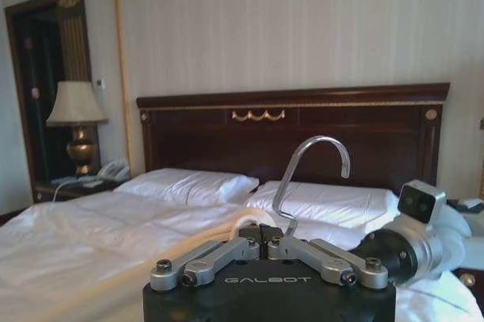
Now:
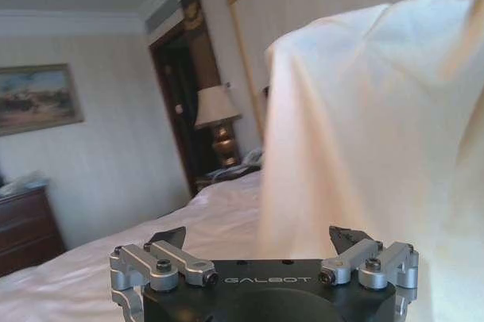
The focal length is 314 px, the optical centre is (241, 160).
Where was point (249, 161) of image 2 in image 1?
[107, 174]
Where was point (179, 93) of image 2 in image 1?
[39, 75]
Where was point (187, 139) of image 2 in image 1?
[41, 132]
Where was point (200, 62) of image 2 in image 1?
[70, 48]
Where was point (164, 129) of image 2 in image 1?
[9, 113]
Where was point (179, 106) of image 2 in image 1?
[36, 90]
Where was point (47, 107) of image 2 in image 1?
out of view
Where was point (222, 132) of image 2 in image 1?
[80, 135]
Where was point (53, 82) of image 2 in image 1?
out of view
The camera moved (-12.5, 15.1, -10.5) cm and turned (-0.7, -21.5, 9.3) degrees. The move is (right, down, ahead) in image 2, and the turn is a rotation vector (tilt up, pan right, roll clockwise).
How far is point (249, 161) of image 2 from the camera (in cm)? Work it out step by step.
Match in image 1: (107, 174)
Lens distortion: small
With the camera's turn undone = (107, 174) rotated by (0.7, 21.5, -9.3) degrees = (235, 180)
Shift in y = 180 - 161 = 19 px
Pixels from centre = 180 - 160 = 20 px
Depth = (focal length * move down - pixels from centre * move ahead) / shift = (314 * 15.1 - 20 * (-10.5)) / 19 = (4741.4 - (-210)) / 19 = 4951.4 / 19 = 260.6 cm
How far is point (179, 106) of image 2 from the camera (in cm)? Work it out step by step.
Match in image 1: (36, 90)
Lens distortion: small
With the camera's turn undone = (36, 90) rotated by (0.7, 21.5, -9.3) degrees = (169, 117)
Shift in y = 117 - 106 = 11 px
Pixels from centre = 117 - 160 = -43 px
Depth = (focal length * move down - pixels from centre * move ahead) / shift = (314 * 15.1 - (-43) * (-10.5)) / 11 = (4741.4 - 451.5) / 11 = 4289.9 / 11 = 390.0 cm
